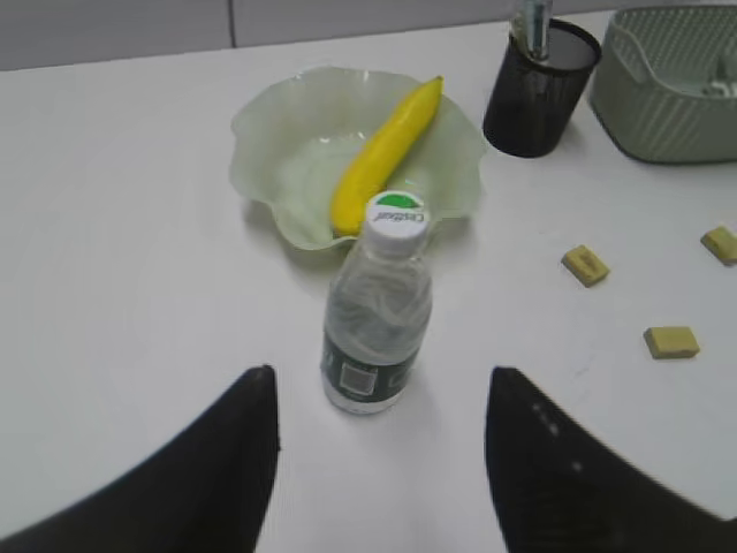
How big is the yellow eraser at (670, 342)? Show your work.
Physical span ~ 3.5 cm
Opposite edges: (648, 343), (696, 341)
Span in pixels = sqrt((696 - 648)**2 + (343 - 341)**2) = 48 px
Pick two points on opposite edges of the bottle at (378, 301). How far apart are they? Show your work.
Physical span ~ 5.5 cm
Opposite edges: (329, 292), (430, 312)
Span in pixels = sqrt((430 - 329)**2 + (312 - 292)**2) = 103 px
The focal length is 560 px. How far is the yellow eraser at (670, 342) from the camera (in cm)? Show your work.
Depth = focal length * physical span / span in pixels = 560 * 3.5 / 48 = 40.8 cm
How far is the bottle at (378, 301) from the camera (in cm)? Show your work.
Depth = focal length * physical span / span in pixels = 560 * 5.5 / 103 = 29.9 cm
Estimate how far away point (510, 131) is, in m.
0.537
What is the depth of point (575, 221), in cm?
50.3
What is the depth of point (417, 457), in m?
0.365
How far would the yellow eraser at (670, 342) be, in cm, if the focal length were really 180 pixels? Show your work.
Depth = focal length * physical span / span in pixels = 180 * 3.5 / 48 = 13.1 cm
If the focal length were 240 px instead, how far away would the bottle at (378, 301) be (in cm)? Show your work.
Depth = focal length * physical span / span in pixels = 240 * 5.5 / 103 = 12.8 cm
